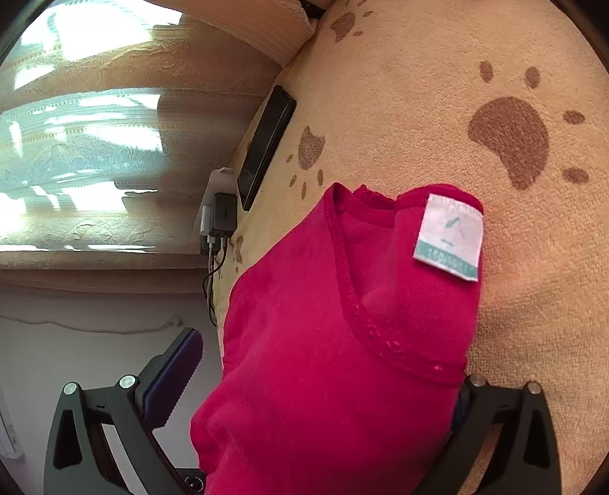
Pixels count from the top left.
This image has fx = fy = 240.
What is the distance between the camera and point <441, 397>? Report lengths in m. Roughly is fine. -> Close to 0.06m.
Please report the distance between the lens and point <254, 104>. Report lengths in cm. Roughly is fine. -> About 31cm from the camera.
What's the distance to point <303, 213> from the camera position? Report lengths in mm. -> Estimated at 201mm.
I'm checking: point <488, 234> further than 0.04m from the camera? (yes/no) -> Yes.
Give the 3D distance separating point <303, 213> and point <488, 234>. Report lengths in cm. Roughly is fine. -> 15cm or so.
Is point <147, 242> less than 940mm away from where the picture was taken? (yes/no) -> Yes.
